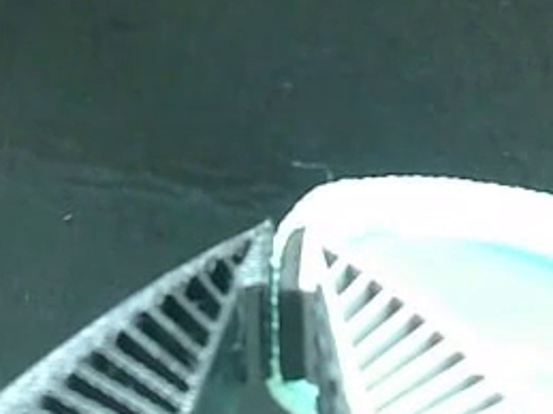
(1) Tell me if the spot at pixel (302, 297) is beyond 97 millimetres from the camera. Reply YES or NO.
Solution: YES
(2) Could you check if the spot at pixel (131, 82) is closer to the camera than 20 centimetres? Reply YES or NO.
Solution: NO
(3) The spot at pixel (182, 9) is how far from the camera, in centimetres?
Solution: 31.3 centimetres
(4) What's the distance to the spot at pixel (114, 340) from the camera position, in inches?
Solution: 4.3 inches
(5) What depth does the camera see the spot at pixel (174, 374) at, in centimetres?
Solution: 10.8 centimetres
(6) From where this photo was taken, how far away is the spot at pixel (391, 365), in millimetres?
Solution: 106 millimetres
